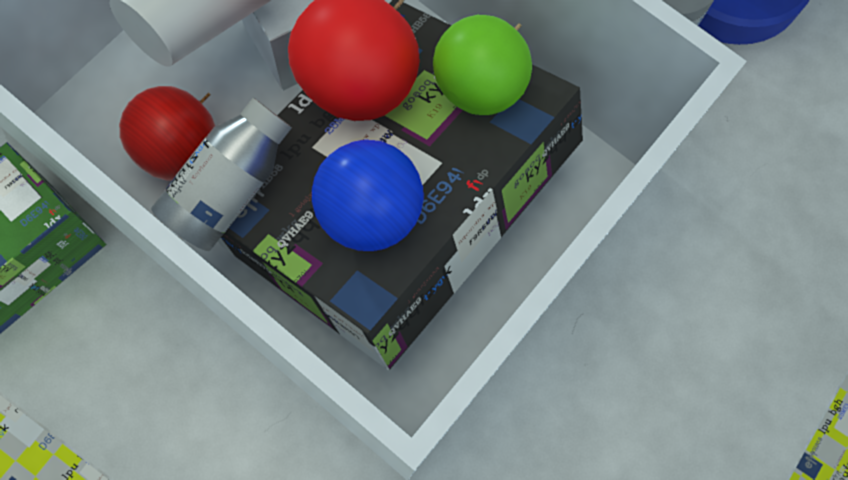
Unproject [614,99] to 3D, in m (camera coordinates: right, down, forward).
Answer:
(0.134, -0.099, 0.619)

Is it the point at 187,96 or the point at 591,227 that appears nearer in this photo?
the point at 591,227

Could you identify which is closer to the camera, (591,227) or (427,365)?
(591,227)

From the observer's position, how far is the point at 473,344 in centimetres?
62.5

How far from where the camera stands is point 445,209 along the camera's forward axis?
1.777 ft

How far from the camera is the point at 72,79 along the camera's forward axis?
673 millimetres

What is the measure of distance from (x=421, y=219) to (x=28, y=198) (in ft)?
0.837

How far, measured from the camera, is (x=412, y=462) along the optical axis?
17.25 inches

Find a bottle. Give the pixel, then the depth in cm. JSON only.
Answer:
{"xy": [222, 176], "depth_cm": 52.8}

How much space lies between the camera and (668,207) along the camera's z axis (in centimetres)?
66.5

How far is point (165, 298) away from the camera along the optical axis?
630 mm

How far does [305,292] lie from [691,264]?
293 mm

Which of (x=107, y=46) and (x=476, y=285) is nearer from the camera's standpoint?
(x=476, y=285)

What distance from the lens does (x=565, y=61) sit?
0.624 meters

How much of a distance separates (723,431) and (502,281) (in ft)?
0.612

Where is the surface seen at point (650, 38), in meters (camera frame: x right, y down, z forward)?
(0.138, -0.123, 0.537)

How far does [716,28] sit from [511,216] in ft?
0.816

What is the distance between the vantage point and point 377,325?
51.3 centimetres
